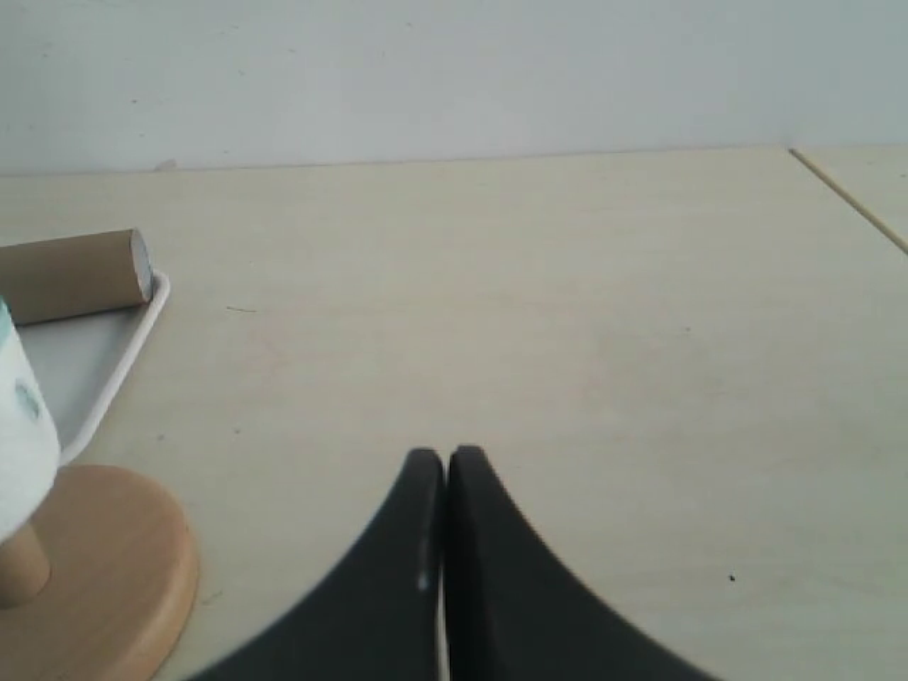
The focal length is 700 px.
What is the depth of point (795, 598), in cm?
28.3
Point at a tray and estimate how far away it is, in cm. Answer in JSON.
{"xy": [80, 355], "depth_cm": 42.6}
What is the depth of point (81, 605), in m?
0.27
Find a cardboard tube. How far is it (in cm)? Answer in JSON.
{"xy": [92, 273], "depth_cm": 43.7}
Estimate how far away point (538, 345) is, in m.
0.42
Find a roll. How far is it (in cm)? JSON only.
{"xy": [30, 446], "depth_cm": 19.9}
